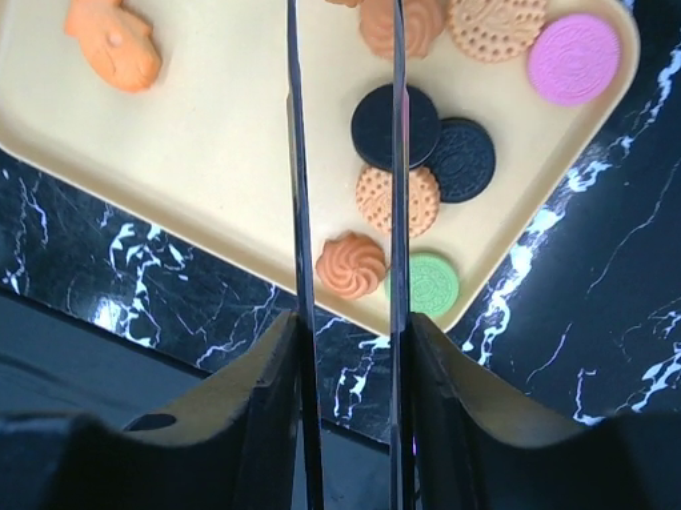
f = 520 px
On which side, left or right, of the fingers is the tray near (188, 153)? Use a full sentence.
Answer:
For alignment with the tray near (188, 153), the direction of travel is left.
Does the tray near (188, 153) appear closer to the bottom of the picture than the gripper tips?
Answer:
No.
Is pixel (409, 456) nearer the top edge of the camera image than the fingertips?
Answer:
No.
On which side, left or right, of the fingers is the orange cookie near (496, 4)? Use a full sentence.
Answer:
For alignment with the orange cookie near (496, 4), the direction of travel is right.
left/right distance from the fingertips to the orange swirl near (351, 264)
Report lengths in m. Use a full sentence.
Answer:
Centering the tool tip on the orange swirl near (351, 264) calls for a sideways translation of 0.004 m to the left.
